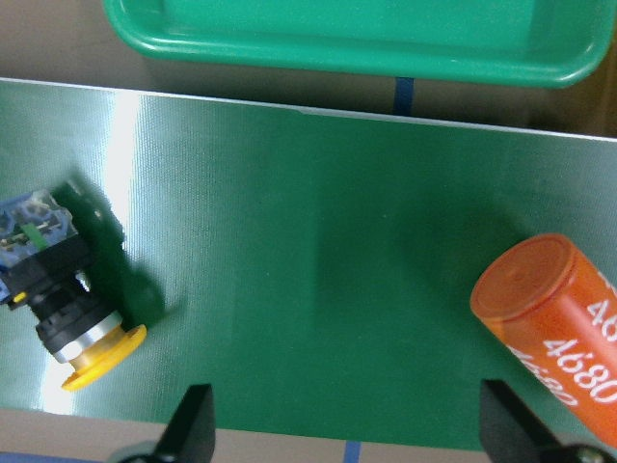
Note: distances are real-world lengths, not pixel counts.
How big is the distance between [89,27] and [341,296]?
0.651 feet

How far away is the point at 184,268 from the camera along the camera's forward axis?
0.653 feet

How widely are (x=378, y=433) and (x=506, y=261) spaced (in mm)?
100

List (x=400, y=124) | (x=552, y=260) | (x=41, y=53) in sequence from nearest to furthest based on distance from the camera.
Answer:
1. (x=552, y=260)
2. (x=400, y=124)
3. (x=41, y=53)

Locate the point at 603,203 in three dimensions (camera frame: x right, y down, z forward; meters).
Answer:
(0.125, -0.012, 0.191)

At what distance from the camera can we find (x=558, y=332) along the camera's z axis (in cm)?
15.5

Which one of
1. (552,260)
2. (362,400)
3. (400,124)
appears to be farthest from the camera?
(362,400)

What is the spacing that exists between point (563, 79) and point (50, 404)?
0.960ft

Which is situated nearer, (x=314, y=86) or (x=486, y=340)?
(x=486, y=340)

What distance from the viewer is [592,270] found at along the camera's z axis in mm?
161

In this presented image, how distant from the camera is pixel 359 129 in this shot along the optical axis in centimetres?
18.5

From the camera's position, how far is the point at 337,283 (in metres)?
0.199

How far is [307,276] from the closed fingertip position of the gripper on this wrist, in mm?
56

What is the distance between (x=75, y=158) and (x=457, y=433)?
21.2 centimetres

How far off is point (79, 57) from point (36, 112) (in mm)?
77

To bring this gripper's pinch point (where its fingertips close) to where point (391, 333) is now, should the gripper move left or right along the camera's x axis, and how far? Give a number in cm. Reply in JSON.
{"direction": "right", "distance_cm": 2.5}

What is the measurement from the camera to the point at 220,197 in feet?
0.632

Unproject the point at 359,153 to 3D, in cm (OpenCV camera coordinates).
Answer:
(2.0, -3.3, 18.8)

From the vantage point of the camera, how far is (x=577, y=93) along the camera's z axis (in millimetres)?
247

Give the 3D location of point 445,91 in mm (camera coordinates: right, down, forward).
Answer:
(74, -77, 247)

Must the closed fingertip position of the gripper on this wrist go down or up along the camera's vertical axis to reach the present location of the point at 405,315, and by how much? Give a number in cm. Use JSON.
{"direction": "up", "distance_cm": 2.0}

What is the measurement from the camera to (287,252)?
0.646 feet

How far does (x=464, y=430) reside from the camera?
212 millimetres

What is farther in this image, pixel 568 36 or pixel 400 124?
pixel 568 36

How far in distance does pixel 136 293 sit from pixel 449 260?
0.140 metres

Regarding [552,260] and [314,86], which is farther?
[314,86]

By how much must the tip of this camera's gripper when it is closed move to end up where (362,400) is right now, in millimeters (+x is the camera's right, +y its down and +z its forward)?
(13, 21, 50)
